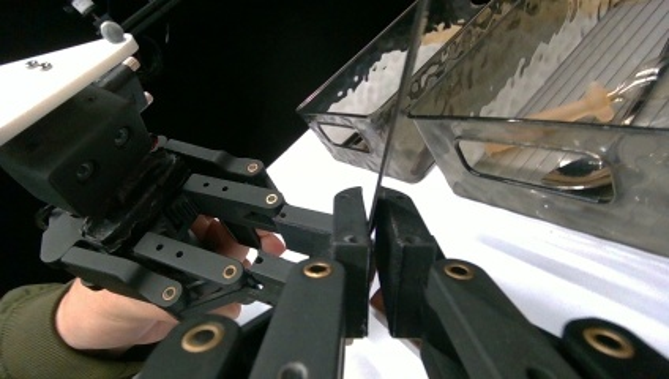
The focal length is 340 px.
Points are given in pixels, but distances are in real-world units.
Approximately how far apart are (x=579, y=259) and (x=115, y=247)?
217 mm

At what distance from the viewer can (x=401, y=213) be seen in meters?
0.09

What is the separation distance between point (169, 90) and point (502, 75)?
1000 mm

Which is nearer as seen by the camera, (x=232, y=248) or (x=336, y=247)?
(x=336, y=247)

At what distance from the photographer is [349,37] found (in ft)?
3.79

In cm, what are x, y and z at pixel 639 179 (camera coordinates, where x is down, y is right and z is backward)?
(-0.5, 11.9, -13.2)

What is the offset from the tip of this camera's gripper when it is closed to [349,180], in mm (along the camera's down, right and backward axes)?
(-19, 8, -251)

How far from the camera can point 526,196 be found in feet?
0.63

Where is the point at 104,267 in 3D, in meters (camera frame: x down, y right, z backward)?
(0.029, -0.087, -0.130)

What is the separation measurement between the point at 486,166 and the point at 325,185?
0.586ft

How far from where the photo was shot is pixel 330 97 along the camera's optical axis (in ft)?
1.32

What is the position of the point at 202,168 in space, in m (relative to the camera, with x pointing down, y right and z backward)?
(-0.011, -0.065, -0.170)

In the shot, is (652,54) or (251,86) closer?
(652,54)

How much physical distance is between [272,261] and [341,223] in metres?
0.05

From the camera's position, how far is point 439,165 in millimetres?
240

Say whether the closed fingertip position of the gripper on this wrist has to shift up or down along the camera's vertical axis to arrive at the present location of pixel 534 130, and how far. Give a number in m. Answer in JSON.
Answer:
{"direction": "up", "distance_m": 0.035}

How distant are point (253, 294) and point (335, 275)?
0.249 feet

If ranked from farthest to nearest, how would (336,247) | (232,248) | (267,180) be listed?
(232,248)
(267,180)
(336,247)

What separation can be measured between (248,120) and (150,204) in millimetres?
1016

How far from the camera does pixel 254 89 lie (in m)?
1.09

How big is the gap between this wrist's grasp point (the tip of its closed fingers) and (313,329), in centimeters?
6.3

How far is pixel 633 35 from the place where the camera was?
0.877ft

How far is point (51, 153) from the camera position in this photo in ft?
0.40

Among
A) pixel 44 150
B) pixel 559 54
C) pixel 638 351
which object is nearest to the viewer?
pixel 638 351

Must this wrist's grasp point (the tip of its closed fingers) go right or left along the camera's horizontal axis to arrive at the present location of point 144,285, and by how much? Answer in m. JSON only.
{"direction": "left", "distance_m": 0.081}

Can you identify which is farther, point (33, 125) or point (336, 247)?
point (33, 125)

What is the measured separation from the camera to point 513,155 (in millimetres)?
250
